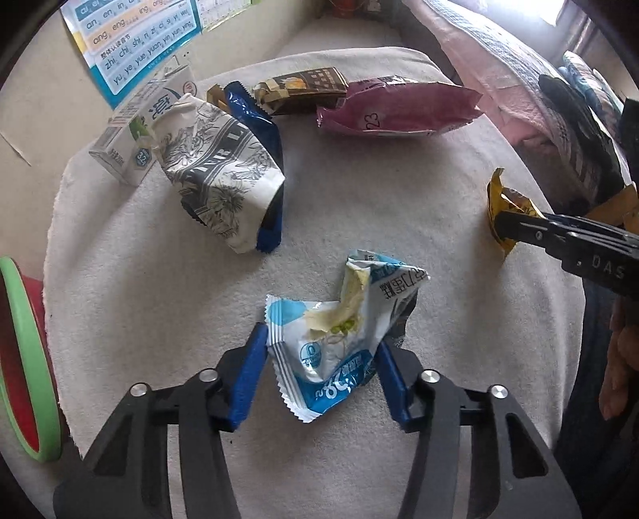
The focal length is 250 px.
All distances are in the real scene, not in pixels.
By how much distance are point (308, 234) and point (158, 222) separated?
0.11 m

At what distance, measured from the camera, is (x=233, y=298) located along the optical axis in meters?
0.14

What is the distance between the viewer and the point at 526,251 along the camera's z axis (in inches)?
6.27

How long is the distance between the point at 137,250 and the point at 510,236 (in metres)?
0.27

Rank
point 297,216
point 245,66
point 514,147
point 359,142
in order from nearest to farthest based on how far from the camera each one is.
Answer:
1. point 297,216
2. point 359,142
3. point 245,66
4. point 514,147

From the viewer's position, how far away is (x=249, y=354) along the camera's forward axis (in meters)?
0.09

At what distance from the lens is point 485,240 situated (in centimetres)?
15.9

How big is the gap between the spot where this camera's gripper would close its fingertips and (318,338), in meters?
0.03

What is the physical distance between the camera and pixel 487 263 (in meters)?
0.15

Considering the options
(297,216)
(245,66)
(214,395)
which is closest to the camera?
(214,395)

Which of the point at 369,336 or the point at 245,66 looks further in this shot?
the point at 245,66

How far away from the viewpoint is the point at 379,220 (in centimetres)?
15.9

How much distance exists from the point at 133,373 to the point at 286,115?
9.38 inches

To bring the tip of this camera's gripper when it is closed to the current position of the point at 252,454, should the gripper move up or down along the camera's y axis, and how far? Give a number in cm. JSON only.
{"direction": "down", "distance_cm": 7.8}

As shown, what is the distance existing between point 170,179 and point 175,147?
0.02 m

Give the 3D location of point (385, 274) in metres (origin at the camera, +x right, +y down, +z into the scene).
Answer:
(0.030, 0.003, 0.109)

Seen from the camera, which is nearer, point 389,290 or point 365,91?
point 389,290

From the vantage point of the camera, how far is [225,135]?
108mm

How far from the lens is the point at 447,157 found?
7.09 inches

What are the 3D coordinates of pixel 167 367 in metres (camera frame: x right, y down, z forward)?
(-0.097, 0.063, 0.125)

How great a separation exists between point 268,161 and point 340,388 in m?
0.11

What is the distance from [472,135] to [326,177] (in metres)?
0.18

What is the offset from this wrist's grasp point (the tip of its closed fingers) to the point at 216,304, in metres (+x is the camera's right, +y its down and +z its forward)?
(-0.063, -0.013, 0.009)

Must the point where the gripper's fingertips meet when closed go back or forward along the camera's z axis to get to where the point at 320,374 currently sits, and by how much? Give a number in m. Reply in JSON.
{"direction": "back", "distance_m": 0.031}

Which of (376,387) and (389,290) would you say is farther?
(376,387)

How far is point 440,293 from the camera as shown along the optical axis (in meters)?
0.15

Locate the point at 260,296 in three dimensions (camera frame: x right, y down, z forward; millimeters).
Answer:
(-35, 16, 142)
